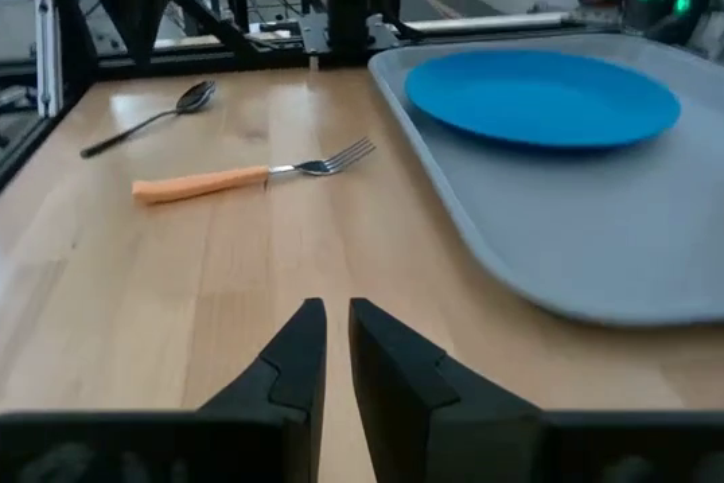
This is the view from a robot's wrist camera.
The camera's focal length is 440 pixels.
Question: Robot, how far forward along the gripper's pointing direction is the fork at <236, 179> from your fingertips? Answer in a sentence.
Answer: Counting only the direction the gripper points, the fork at <236, 179> is ahead of the jaw tips by 0.26 m.

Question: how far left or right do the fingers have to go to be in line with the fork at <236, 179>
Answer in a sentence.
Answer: Seen from the wrist camera, the fork at <236, 179> is offset from the fingertips by 0.06 m left.

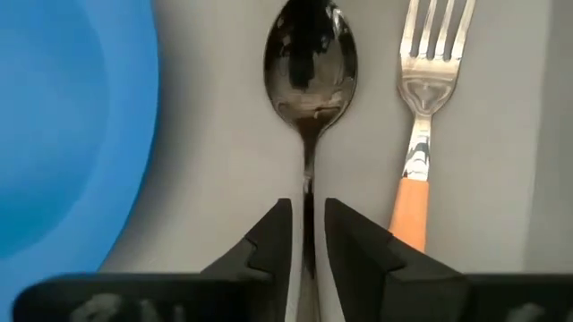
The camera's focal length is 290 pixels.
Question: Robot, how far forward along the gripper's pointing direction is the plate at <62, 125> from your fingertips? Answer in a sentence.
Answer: Counting only the direction the gripper points, the plate at <62, 125> is ahead of the jaw tips by 0.04 m.

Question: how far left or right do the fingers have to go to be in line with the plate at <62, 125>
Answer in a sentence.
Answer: Seen from the wrist camera, the plate at <62, 125> is offset from the fingertips by 0.12 m left.

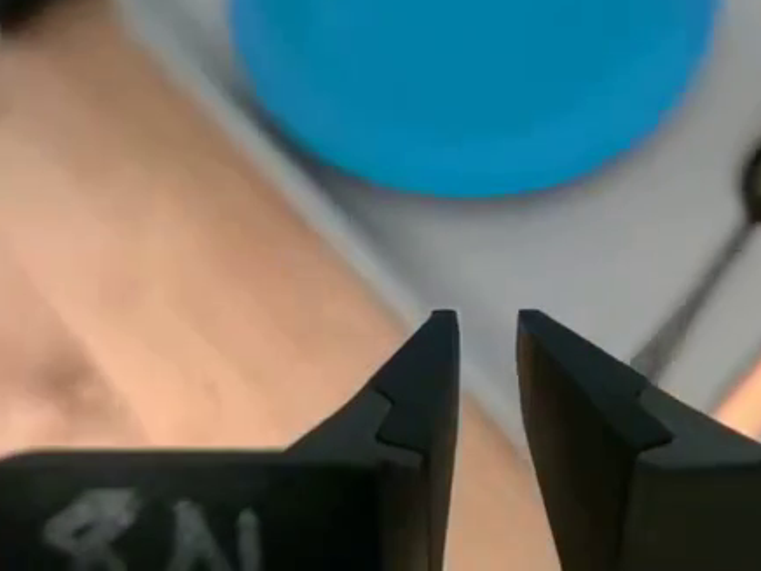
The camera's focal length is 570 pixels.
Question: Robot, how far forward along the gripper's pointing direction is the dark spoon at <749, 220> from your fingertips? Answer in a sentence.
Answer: Counting only the direction the gripper points, the dark spoon at <749, 220> is ahead of the jaw tips by 0.15 m.

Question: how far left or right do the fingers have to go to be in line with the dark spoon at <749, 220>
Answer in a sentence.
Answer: Seen from the wrist camera, the dark spoon at <749, 220> is offset from the fingertips by 0.13 m right.

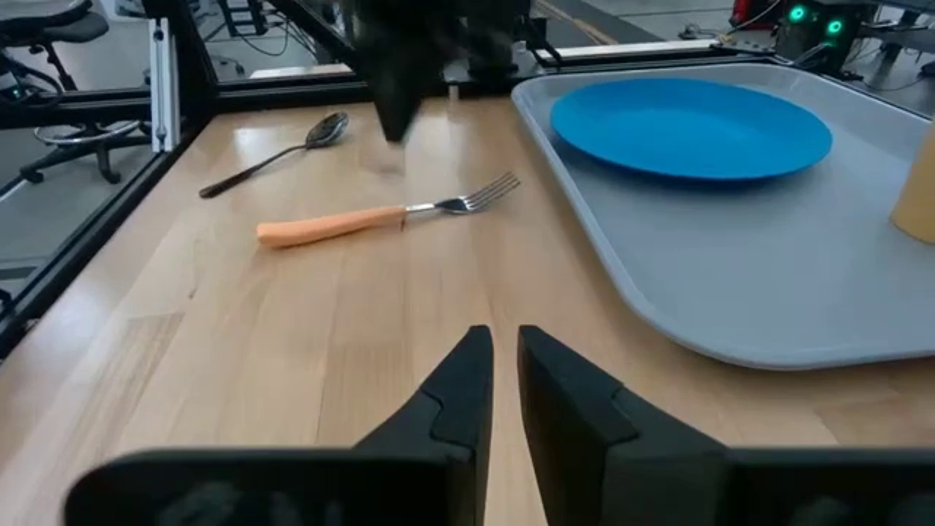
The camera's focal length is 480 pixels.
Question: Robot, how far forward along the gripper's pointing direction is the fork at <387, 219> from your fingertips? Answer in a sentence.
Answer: Counting only the direction the gripper points, the fork at <387, 219> is ahead of the jaw tips by 0.26 m.

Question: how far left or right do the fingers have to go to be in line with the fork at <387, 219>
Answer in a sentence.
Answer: Seen from the wrist camera, the fork at <387, 219> is offset from the fingertips by 0.07 m left.

